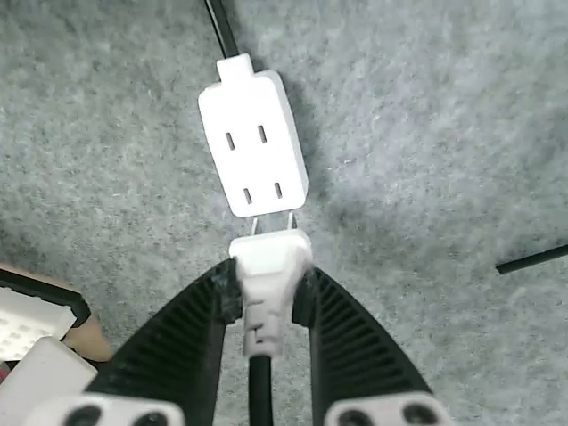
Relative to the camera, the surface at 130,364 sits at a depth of 8.5 cm.
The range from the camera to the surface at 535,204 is 15.6 cm.
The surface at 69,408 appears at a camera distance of 7.2 cm.
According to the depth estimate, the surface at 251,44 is 14.0 cm from the camera.
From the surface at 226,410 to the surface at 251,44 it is 20.5 cm.
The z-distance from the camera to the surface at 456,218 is 16.4 cm.
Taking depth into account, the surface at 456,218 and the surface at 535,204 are 2.9 cm apart.
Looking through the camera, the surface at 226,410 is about 24.2 cm away.
